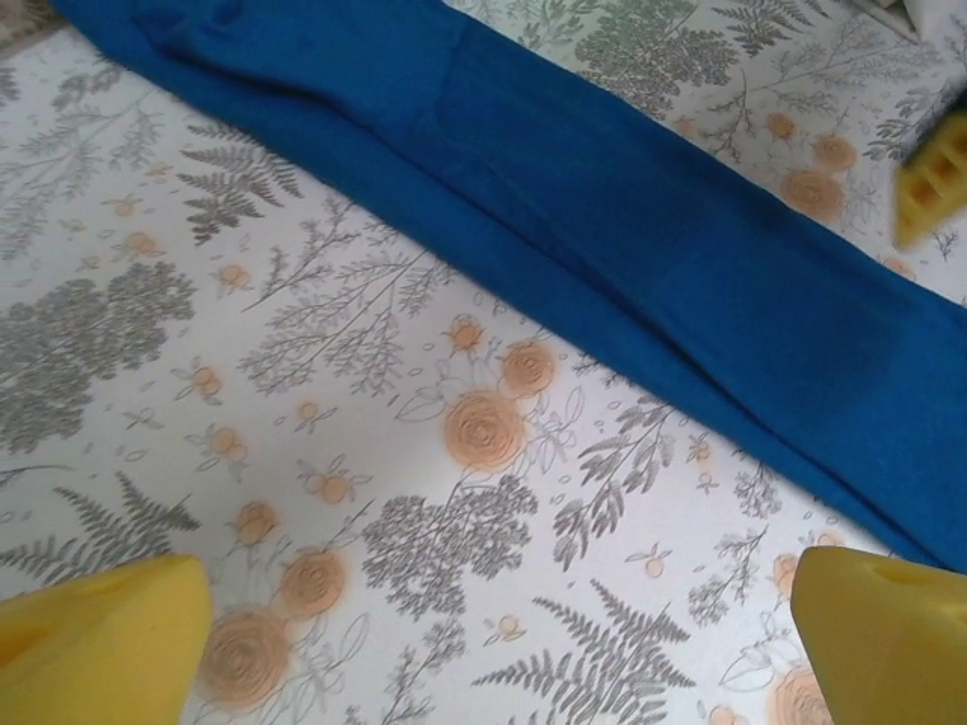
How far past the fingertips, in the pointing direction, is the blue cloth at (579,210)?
Approximately 276 mm.

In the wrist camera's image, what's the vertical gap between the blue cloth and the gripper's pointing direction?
Up: 3 mm.

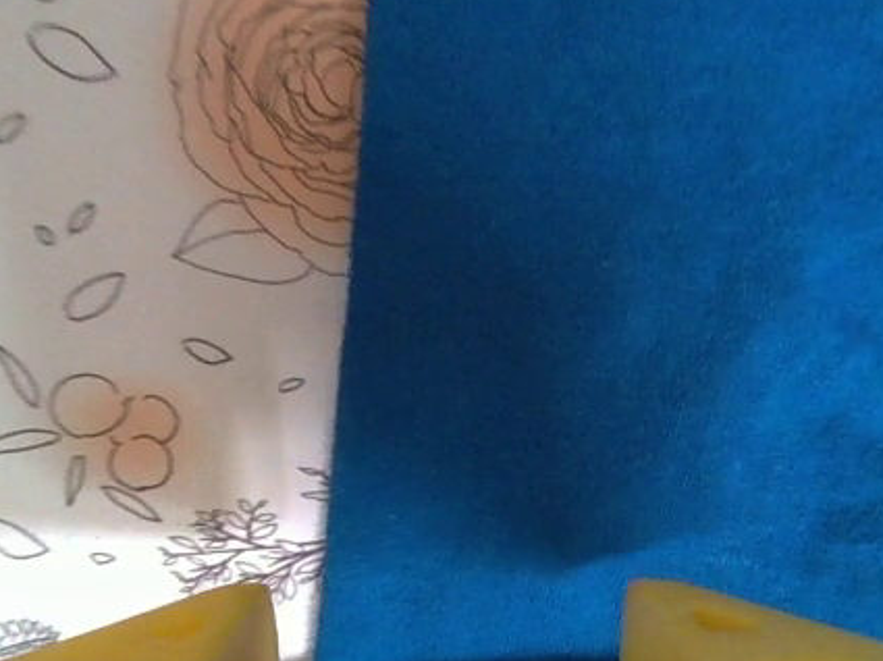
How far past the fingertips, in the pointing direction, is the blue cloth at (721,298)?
Approximately 18 mm.

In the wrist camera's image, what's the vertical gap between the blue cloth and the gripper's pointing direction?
Up: 32 mm.

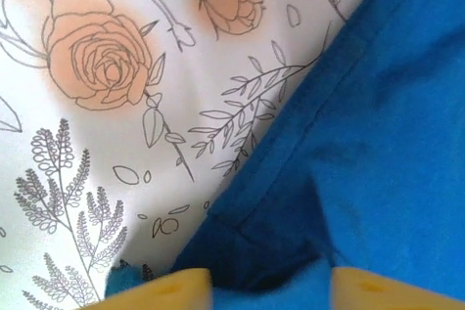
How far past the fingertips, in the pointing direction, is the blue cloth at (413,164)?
Approximately 64 mm.

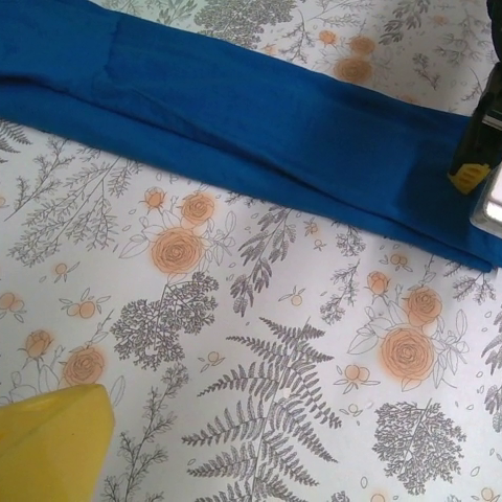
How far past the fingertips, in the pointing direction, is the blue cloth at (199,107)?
Approximately 330 mm.

